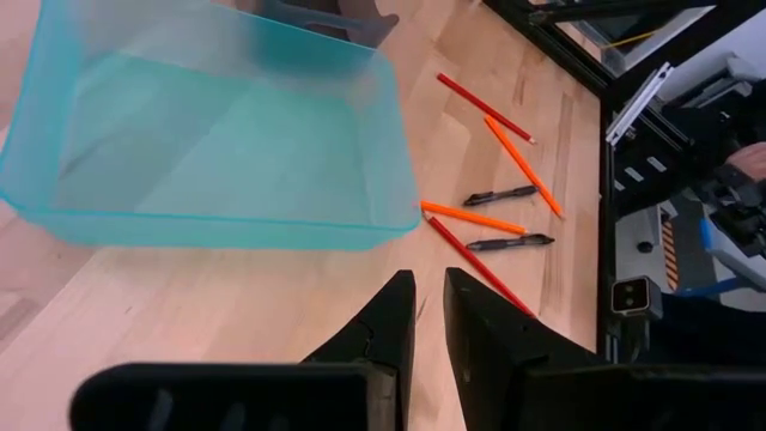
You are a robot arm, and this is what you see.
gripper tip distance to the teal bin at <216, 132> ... 28.8 cm
